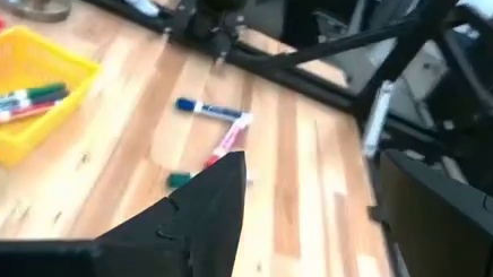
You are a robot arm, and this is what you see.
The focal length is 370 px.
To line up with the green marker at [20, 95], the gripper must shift left.
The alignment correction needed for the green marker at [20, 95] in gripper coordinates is 311 millimeters to the left and 76 millimeters down.
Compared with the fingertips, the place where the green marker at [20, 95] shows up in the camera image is higher.
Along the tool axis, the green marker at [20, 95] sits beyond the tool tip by 297 millimeters.
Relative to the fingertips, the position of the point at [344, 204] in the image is lower.
